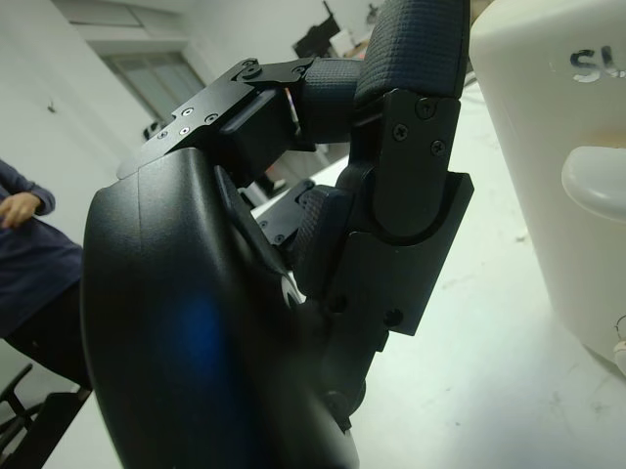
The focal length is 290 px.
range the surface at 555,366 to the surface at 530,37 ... 16.1 cm
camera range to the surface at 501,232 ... 24.1 cm
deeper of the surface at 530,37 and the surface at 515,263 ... The surface at 515,263
